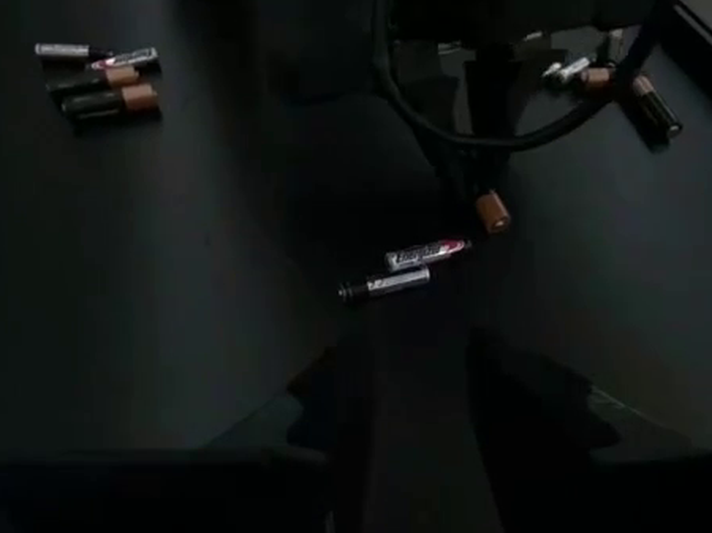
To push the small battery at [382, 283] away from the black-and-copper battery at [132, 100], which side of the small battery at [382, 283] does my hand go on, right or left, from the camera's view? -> Left.
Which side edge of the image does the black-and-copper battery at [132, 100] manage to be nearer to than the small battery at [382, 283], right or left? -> Left.
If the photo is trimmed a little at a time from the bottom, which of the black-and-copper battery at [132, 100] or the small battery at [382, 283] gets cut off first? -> The small battery.
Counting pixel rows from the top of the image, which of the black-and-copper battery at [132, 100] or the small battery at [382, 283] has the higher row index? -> The small battery.
